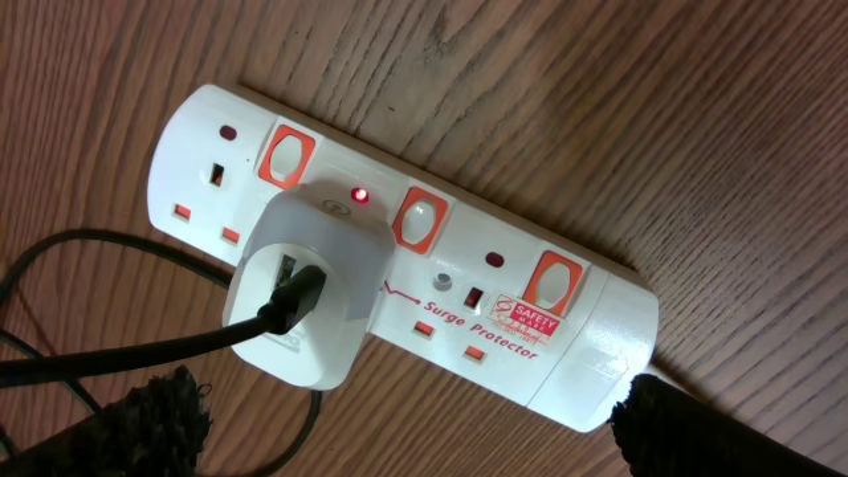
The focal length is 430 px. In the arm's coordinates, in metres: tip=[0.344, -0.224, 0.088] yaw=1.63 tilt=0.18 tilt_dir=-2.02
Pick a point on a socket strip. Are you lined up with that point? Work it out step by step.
Socket strip: at (508, 305)
Going straight down, the gripper lands at: (449, 271)
Error right in the picture: about 0.021 m
Error up in the picture: about -0.011 m
Picture right, in the arm's axes = (cos(yaw), sin(yaw)) = (cos(1.63), sin(1.63)) = (-0.059, 0.998)
Picture up, in the arm's axes = (-sin(yaw), cos(yaw)) = (-0.998, -0.059)
Move = error right * picture right + error up * picture up = 0.021 * (-0.059, 0.998) + (-0.011) * (-0.998, -0.059) = (0.010, 0.022) m
Goal = tip + move = (0.344, -0.224) + (0.010, 0.022) = (0.354, -0.202) m
Distance to move = sqrt(0.010^2 + 0.022^2) = 0.024 m
Lined up (within 0.02 m)? 0.024 >= 0.02, so no
